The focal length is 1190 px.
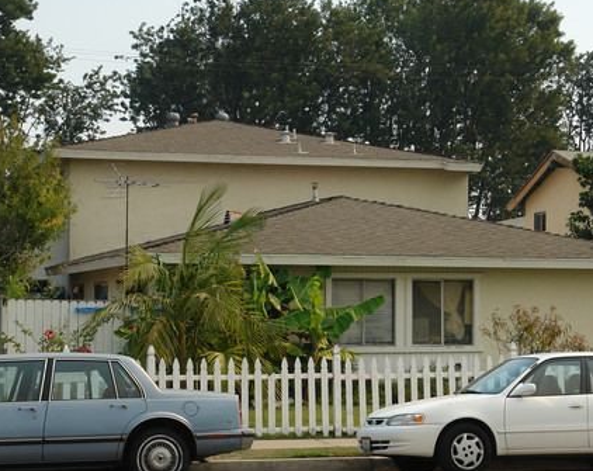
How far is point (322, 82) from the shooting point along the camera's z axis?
6348 cm

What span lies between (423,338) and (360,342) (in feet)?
4.20

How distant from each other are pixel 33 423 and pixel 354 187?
20.9 meters

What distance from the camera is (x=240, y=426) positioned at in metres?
13.3

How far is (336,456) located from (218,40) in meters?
50.9

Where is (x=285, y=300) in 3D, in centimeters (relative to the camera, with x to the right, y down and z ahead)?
(-20, 122, 2249)

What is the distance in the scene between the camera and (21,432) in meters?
12.6

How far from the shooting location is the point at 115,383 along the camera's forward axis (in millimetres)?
12987

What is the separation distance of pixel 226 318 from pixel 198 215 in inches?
78.3

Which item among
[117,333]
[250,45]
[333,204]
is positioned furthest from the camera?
[250,45]

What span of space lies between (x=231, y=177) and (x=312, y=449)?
672 inches

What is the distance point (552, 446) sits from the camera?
14015mm

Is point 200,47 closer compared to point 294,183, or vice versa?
point 294,183

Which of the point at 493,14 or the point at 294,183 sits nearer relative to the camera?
the point at 294,183

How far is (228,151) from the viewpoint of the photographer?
31909mm

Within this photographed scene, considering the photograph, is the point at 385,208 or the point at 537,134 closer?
the point at 385,208

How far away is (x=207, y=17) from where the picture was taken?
6519 centimetres

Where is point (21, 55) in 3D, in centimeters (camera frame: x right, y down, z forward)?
(-1359, -890, 5929)

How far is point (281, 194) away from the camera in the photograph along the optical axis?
32.3 m

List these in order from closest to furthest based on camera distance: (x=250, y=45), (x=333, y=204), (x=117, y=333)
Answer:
(x=117, y=333) < (x=333, y=204) < (x=250, y=45)

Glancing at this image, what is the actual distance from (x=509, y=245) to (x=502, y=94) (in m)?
41.7

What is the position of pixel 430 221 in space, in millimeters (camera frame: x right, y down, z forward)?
(2891, -303, 25507)

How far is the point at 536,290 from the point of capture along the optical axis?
24109 millimetres
